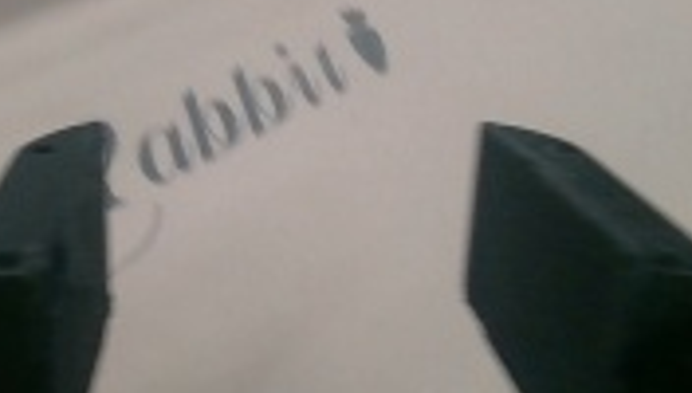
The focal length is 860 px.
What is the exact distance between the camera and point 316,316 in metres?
0.160

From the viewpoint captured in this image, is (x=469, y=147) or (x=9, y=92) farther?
(x=469, y=147)

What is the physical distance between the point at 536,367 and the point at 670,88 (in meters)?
0.152

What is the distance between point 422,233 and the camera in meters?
0.178

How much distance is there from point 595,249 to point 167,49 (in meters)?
0.125

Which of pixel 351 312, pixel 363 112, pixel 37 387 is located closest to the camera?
pixel 37 387

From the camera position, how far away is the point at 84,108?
17.0 centimetres

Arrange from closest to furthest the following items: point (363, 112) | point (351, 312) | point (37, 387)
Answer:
point (37, 387)
point (351, 312)
point (363, 112)

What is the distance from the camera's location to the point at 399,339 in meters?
0.163

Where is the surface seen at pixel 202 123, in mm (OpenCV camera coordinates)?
(-31, -15, 177)

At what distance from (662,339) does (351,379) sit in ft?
0.269

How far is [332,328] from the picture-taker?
0.525 ft

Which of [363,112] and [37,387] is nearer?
[37,387]

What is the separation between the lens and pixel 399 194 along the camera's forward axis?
182 mm

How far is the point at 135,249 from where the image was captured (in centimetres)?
15.6

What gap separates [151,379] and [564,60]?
0.133m

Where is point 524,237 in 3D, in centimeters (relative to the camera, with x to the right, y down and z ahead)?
(1.9, 0.4, 9.6)

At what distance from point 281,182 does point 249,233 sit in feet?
0.048

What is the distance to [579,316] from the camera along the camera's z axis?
0.086 m

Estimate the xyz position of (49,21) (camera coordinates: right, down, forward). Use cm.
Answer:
(-6.5, -3.9, 18.0)

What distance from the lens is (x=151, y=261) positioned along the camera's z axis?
0.156 meters

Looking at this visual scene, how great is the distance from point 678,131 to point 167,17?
124 millimetres

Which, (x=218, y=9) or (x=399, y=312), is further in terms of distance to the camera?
(x=218, y=9)
